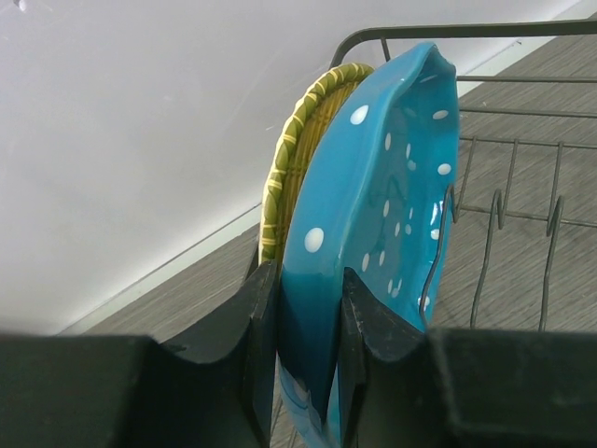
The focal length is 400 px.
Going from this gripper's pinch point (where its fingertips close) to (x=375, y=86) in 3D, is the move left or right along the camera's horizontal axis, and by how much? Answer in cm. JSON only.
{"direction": "right", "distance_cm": 2.3}

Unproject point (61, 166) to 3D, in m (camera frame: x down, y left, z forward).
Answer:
(-0.041, 0.170, 0.294)

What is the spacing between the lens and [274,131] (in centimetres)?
34.5

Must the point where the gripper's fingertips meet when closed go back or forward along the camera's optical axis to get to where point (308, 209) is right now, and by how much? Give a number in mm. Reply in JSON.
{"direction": "back", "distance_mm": 30}

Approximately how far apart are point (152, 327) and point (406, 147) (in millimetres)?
291

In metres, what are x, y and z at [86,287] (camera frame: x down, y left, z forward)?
(0.062, 0.209, 0.403)

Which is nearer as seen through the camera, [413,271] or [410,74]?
[410,74]

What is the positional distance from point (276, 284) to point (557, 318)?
8.96 inches

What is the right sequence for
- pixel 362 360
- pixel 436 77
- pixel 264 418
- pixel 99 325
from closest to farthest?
pixel 362 360 < pixel 264 418 < pixel 436 77 < pixel 99 325

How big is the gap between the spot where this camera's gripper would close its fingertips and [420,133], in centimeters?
12.5

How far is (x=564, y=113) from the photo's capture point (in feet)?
0.978

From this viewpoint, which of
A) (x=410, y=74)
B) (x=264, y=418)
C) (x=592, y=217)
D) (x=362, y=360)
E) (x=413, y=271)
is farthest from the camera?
(x=592, y=217)

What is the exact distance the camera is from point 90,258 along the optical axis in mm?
375

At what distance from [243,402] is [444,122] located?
20.3cm

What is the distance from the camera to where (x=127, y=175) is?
1.056ft

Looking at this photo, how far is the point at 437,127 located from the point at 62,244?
12.40 inches

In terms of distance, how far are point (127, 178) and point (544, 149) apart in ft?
1.089

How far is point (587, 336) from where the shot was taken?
3.4cm

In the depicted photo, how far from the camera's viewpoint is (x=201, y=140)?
32.3cm

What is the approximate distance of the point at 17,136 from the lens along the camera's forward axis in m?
0.266

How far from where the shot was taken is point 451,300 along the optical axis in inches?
11.39

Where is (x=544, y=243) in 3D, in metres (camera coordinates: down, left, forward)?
(0.014, -0.177, 0.282)

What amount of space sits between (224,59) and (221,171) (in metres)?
0.103

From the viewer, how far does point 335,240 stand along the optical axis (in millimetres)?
111

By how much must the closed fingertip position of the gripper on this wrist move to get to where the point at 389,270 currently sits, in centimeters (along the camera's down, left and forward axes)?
(0.6, -4.6, 6.3)

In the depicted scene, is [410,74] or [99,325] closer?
[410,74]

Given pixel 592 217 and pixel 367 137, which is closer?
pixel 367 137
